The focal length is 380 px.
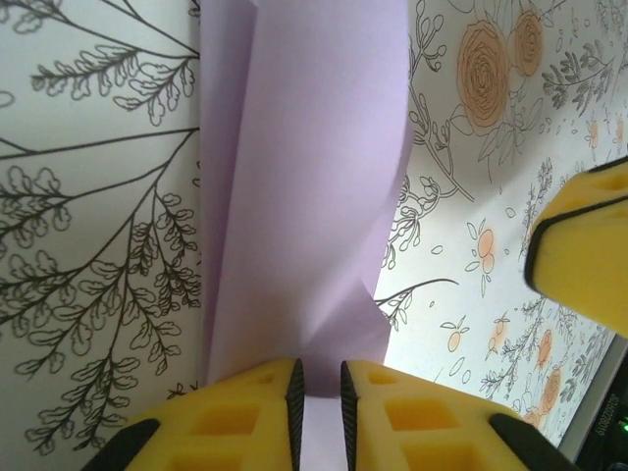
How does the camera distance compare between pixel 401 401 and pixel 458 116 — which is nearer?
pixel 401 401

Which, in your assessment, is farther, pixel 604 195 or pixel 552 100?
pixel 552 100

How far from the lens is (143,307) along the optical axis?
0.243 feet

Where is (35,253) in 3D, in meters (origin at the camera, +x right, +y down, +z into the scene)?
(-0.046, 0.003, 0.062)

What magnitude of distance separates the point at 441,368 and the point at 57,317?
0.428 ft

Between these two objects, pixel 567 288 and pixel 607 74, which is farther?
pixel 607 74

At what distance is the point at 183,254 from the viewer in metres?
0.08

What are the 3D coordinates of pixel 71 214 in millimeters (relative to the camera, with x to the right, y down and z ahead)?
(-42, -4, 64)

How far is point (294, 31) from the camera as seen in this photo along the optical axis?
0.08m

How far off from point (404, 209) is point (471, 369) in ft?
0.29

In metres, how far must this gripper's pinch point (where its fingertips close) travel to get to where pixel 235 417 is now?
0.03

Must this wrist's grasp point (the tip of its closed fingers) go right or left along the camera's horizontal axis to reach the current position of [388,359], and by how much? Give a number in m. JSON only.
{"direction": "right", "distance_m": 0.021}

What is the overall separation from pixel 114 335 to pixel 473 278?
0.13m

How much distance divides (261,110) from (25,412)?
7.0 cm

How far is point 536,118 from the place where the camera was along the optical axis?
177 mm

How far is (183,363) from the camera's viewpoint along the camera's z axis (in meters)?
0.08

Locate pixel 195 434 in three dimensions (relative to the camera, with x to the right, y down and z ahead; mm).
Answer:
(-20, 32, 61)

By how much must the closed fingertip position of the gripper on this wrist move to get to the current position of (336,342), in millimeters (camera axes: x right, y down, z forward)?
(3, -6, 9)

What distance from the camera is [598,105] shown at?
0.23 metres

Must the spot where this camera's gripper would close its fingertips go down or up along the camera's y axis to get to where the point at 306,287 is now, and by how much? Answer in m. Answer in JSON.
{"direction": "up", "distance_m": 0.022}

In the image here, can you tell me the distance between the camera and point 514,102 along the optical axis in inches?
6.35

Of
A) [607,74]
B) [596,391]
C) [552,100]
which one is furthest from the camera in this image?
[596,391]

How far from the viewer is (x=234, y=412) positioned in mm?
70

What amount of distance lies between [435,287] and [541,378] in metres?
0.14

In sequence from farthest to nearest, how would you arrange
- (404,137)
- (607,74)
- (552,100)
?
1. (607,74)
2. (552,100)
3. (404,137)

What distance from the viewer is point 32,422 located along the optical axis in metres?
0.06

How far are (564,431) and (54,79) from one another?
0.34 metres
